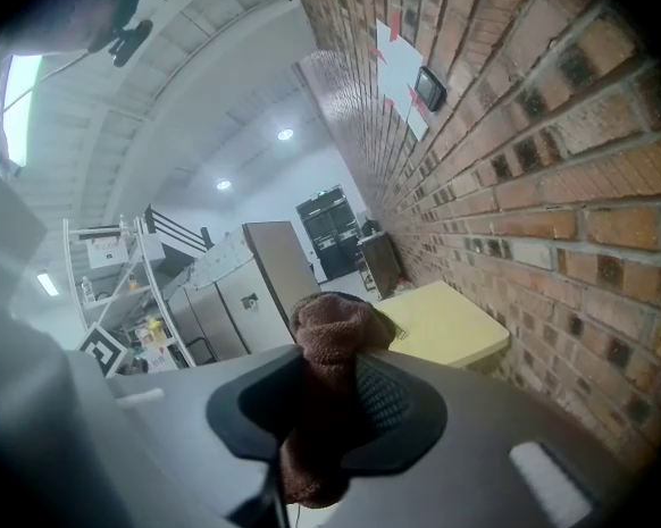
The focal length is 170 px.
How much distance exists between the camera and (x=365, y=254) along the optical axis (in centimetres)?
241.2

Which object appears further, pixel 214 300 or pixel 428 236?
pixel 214 300

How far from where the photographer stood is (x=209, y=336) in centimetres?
250.0

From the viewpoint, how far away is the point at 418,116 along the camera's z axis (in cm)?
39.0

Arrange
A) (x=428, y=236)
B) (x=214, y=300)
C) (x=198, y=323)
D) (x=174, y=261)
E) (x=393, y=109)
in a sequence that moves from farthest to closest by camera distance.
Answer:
(x=174, y=261) → (x=198, y=323) → (x=214, y=300) → (x=428, y=236) → (x=393, y=109)

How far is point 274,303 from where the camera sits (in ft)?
6.235

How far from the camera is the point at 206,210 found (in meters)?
5.493

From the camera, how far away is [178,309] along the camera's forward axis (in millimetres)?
2662

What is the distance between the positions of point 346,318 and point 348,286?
4.494 meters

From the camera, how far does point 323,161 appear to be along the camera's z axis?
529.5 cm

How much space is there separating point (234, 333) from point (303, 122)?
20.642ft

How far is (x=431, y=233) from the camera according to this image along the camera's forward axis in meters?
0.808

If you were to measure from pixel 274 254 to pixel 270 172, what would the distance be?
4.857m

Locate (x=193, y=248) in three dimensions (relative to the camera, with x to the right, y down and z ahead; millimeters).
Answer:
(-3745, -428, 3958)

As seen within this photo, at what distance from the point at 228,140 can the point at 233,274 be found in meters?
5.039

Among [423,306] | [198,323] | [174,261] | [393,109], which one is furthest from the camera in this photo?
[174,261]

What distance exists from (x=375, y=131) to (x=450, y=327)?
1090 millimetres

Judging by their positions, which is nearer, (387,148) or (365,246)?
(387,148)

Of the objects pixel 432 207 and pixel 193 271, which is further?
pixel 193 271

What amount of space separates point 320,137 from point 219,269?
5499 mm

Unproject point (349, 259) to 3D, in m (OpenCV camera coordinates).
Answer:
(0.640, -0.156, 5.826)

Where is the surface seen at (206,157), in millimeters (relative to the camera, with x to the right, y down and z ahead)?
(-4169, -3573, 4435)

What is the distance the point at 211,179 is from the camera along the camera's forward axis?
209.12 inches
